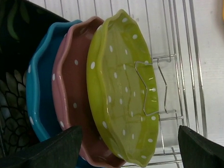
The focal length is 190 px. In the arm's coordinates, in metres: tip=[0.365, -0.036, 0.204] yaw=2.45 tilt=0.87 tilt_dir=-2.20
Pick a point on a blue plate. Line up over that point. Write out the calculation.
Blue plate: pixel (43, 87)
Where the gripper would land: (139, 119)
Gap right in the image ~ -0.080 m
Gap up in the image ~ 0.035 m
Image right, in the arm's axes = (cos(yaw), sin(yaw)) = (cos(2.45), sin(2.45)) = (-0.770, 0.638)
Image up, in the arm's axes = (-sin(yaw), cos(yaw)) = (-0.638, -0.770)
Move = gap right * image right + gap up * image up = -0.080 * (-0.770, 0.638) + 0.035 * (-0.638, -0.770) = (0.039, -0.078) m
Target = tip + move = (0.365, -0.036) + (0.039, -0.078) = (0.404, -0.114) m
Length of the move = sqrt(0.039**2 + (-0.078)**2) = 0.087 m
Lined up before the move (within 0.02 m)? 0.087 >= 0.02, so no
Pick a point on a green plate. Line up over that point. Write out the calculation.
Green plate: pixel (121, 87)
Where the gripper would land: (139, 119)
Gap right in the image ~ -0.018 m
Gap up in the image ~ 0.041 m
Image right, in the arm's axes = (cos(yaw), sin(yaw)) = (cos(2.45), sin(2.45)) = (-0.770, 0.638)
Image up, in the arm's axes = (-sin(yaw), cos(yaw)) = (-0.638, -0.770)
Move = gap right * image right + gap up * image up = -0.018 * (-0.770, 0.638) + 0.041 * (-0.638, -0.770) = (-0.012, -0.043) m
Target = tip + move = (0.365, -0.036) + (-0.012, -0.043) = (0.353, -0.079) m
Length of the move = sqrt((-0.012)**2 + (-0.043)**2) = 0.045 m
Lined up before the move (within 0.02 m)? 0.045 >= 0.02, so no
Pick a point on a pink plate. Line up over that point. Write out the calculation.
Pink plate: pixel (71, 101)
Where the gripper would land: (139, 119)
Gap right in the image ~ -0.059 m
Gap up in the image ~ 0.023 m
Image right, in the arm's axes = (cos(yaw), sin(yaw)) = (cos(2.45), sin(2.45)) = (-0.770, 0.638)
Image up, in the arm's axes = (-sin(yaw), cos(yaw)) = (-0.638, -0.770)
Move = gap right * image right + gap up * image up = -0.059 * (-0.770, 0.638) + 0.023 * (-0.638, -0.770) = (0.031, -0.055) m
Target = tip + move = (0.365, -0.036) + (0.031, -0.055) = (0.396, -0.091) m
Length of the move = sqrt(0.031**2 + (-0.055)**2) = 0.063 m
Lined up before the move (within 0.02 m)? 0.063 >= 0.02, so no
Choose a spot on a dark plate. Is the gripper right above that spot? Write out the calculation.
Dark plate: pixel (7, 87)
Where the gripper would land: (139, 119)
Gap right in the image ~ -0.117 m
Gap up in the image ~ 0.037 m
Image right, in the arm's axes = (cos(yaw), sin(yaw)) = (cos(2.45), sin(2.45)) = (-0.770, 0.638)
Image up, in the arm's axes = (-sin(yaw), cos(yaw)) = (-0.638, -0.770)
Move = gap right * image right + gap up * image up = -0.117 * (-0.770, 0.638) + 0.037 * (-0.638, -0.770) = (0.066, -0.103) m
Target = tip + move = (0.365, -0.036) + (0.066, -0.103) = (0.431, -0.139) m
Length of the move = sqrt(0.066**2 + (-0.103)**2) = 0.122 m
Lined up (within 0.02 m)? 0.122 >= 0.02, so no
